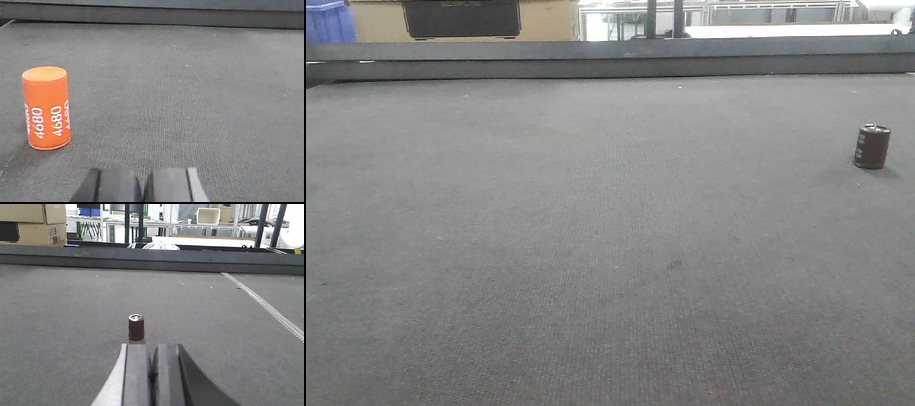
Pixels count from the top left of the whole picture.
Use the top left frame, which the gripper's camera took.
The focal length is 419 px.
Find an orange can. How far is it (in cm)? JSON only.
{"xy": [47, 108], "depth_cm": 41.9}
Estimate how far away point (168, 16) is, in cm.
94.9
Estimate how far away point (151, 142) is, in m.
0.46
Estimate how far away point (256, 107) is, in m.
0.55
